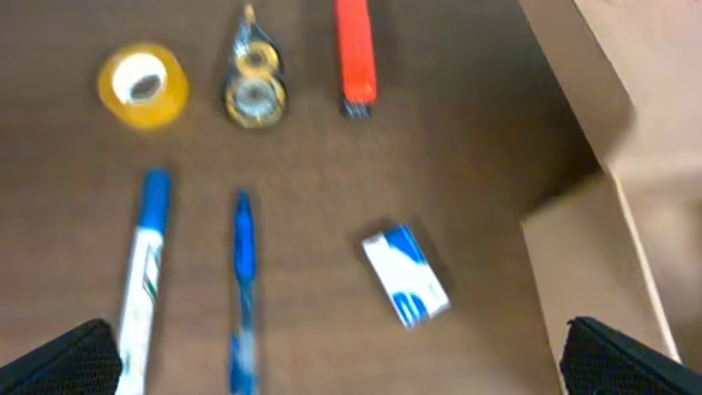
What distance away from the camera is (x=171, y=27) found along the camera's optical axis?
33.8 centimetres

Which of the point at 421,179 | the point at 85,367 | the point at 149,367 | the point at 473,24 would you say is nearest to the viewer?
the point at 85,367

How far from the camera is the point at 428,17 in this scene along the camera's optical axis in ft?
1.154

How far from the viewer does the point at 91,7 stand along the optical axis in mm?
339

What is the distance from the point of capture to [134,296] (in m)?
0.269

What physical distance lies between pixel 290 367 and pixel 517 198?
185mm

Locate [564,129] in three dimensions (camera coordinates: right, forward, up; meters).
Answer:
(0.155, 0.331, 0.050)

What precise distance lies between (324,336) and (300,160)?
11.6cm

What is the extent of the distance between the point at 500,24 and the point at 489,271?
0.193 metres

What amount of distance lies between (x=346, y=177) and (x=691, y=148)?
0.628ft

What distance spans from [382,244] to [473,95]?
0.136 metres

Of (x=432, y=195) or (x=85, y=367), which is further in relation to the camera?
(x=432, y=195)

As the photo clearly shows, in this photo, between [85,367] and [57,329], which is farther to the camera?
[57,329]

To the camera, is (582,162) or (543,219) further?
(582,162)

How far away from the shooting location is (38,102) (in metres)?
0.316

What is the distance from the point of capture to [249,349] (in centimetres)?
27.3

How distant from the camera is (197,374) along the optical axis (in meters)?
0.274

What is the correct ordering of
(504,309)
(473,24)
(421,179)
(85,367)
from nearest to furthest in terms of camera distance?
(85,367) < (504,309) < (421,179) < (473,24)

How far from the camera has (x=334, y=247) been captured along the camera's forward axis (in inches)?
11.77

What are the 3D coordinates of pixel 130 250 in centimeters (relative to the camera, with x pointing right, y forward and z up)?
(-14.1, 29.2, -3.4)

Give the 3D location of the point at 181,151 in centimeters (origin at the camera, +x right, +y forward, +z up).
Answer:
(-11.6, 31.1, 3.1)

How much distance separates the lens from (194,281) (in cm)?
28.8

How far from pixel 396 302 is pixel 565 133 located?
0.580ft
